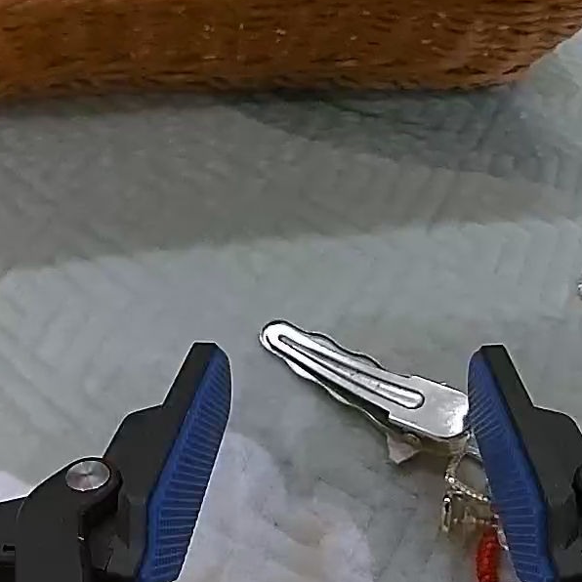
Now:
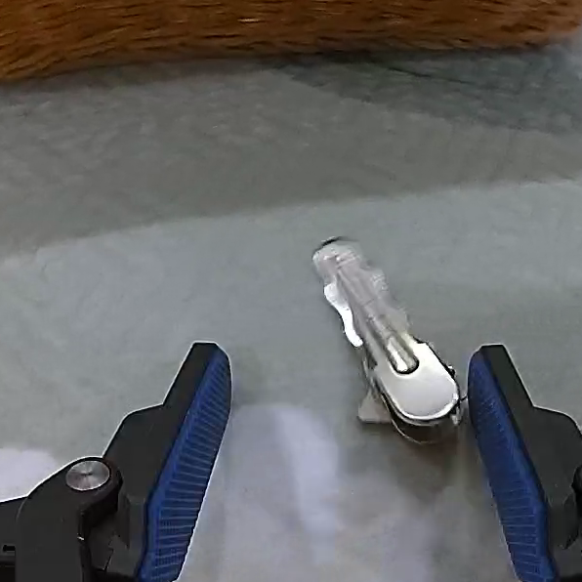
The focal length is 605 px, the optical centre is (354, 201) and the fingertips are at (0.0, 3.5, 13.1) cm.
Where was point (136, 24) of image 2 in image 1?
[98, 57]
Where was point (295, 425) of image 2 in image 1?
[249, 449]
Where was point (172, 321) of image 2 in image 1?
[135, 350]
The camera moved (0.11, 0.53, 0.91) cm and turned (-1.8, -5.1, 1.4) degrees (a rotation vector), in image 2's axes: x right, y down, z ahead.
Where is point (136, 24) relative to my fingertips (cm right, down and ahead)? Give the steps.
Match in image 1: (98, 57)
Lens distortion: too large to triangulate
Estimated depth ≈ 17.4 cm
Right of the camera ≈ -6.8 cm
Down from the camera ≈ -5.5 cm
From the fingertips = (right, down, depth) − fingertips = (-6.8, -5.5, 17.4) − (0.0, 3.5, 13.1) = (-6.8, -9.0, 4.3) cm
Between the fingers? no
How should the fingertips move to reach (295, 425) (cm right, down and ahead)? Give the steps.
Match in image 1: (249, 449)
Lens distortion: too large to triangulate
Estimated depth ≈ 12.2 cm
Right of the camera ≈ -1.3 cm
Down from the camera ≈ 4.8 cm
From the fingertips = (right, down, depth) − fingertips = (-1.3, 4.8, 12.2) − (0.0, 3.5, 13.1) = (-1.3, 1.3, -0.9) cm
Between the fingers? maybe
